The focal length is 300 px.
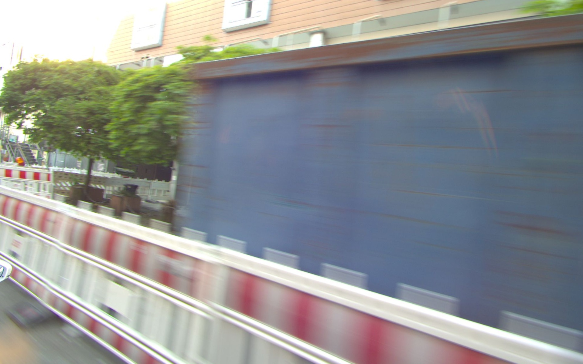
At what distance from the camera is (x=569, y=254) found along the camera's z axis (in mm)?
1195

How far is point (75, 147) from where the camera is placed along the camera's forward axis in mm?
11051

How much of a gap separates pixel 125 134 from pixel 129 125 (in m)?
0.20

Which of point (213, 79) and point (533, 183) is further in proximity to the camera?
point (213, 79)

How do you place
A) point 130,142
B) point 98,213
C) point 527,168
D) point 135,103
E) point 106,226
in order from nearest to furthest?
point 527,168
point 135,103
point 130,142
point 106,226
point 98,213

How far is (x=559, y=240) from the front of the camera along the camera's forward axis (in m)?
1.18

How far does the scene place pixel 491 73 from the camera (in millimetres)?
1179

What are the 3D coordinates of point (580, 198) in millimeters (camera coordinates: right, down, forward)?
(1131, 33, 1178)

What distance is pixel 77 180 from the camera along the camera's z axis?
12.0 m

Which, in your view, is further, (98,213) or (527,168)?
(98,213)

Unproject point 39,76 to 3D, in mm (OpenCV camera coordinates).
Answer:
(-7863, -3403, 9318)

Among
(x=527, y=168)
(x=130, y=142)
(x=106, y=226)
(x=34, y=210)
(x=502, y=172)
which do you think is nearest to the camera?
(x=527, y=168)

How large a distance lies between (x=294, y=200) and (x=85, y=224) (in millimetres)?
7838

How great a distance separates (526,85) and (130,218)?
10.3m

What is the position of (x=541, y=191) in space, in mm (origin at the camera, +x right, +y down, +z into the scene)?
(947, 6, 1142)

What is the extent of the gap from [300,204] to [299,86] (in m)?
0.66

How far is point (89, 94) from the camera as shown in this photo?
9.55m

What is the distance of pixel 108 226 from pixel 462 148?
8.47m

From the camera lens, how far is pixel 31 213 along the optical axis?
3.49 m

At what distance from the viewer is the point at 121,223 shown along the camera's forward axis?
27.7ft

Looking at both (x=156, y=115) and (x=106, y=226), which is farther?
(x=106, y=226)

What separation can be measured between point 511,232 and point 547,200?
0.17 m

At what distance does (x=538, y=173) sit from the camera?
1.17 meters
